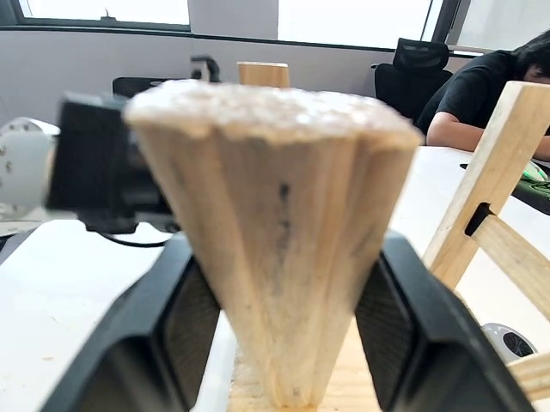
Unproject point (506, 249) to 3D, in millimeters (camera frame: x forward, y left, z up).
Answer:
(145, -127, -17)

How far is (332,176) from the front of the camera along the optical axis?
52 mm

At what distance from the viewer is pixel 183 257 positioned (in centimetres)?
6.5

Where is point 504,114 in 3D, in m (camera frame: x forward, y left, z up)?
(0.143, -0.125, 0.058)

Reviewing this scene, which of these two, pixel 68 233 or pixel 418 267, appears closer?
pixel 418 267

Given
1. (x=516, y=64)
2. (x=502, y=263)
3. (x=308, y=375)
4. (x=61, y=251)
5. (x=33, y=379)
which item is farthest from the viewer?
(x=516, y=64)

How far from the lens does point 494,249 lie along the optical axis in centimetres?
15.3

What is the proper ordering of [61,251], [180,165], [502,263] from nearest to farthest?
1. [180,165]
2. [502,263]
3. [61,251]

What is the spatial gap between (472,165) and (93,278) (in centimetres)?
36.2

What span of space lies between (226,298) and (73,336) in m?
0.249

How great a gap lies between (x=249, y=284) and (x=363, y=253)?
29mm

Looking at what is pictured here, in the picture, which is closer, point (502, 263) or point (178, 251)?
point (178, 251)

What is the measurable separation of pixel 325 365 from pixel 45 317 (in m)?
0.284

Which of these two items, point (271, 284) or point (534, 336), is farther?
point (534, 336)

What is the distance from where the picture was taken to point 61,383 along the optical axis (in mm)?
45

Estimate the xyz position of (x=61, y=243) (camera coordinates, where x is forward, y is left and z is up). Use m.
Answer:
(0.328, 0.273, -0.031)

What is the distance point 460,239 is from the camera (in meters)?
0.180

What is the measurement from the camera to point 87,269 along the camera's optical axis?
297 mm

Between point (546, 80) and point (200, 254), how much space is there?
1.261 meters

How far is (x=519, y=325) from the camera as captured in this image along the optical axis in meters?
0.248

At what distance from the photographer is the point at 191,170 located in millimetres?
52

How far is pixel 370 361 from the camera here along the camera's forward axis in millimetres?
72

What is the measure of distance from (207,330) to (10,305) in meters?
0.312
